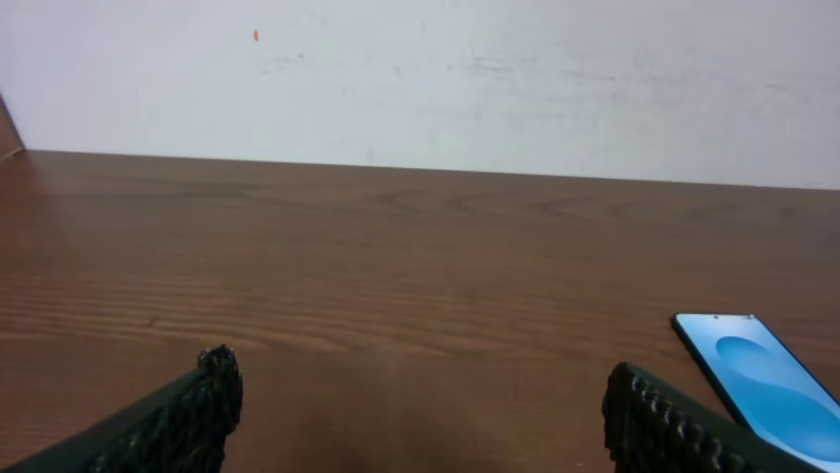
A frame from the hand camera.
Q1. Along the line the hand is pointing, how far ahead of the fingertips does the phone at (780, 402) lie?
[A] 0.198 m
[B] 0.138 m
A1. B

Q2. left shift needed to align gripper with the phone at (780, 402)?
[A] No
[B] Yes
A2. A

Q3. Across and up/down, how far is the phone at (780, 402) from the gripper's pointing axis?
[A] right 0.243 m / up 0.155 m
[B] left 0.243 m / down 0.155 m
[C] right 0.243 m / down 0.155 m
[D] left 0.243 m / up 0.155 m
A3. C

